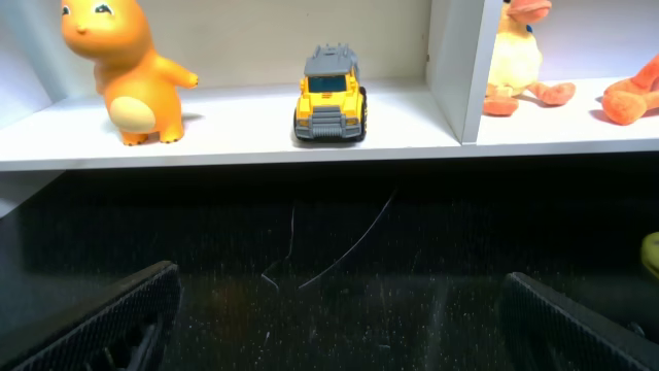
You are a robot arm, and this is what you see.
Q: What's the distance from my viewpoint to the pale belly at (x=133, y=113)? (Unit: cm)
A: roughly 30.5 cm
Q: What's the distance from my viewpoint to the spot at (x=290, y=334)? (Unit: cm)
A: roughly 25.1 cm
Q: Determine whether the spot at (x=576, y=111) is positioned farther from the camera than the spot at (x=396, y=38). Yes or no?
A: no
Q: Which would the camera see as farther away: the spot at (x=625, y=125) or the spot at (x=434, y=18)?
A: the spot at (x=434, y=18)
Q: camera to the spot at (x=403, y=289) distance pls
(Unit: cm)
A: roughly 27.8 cm
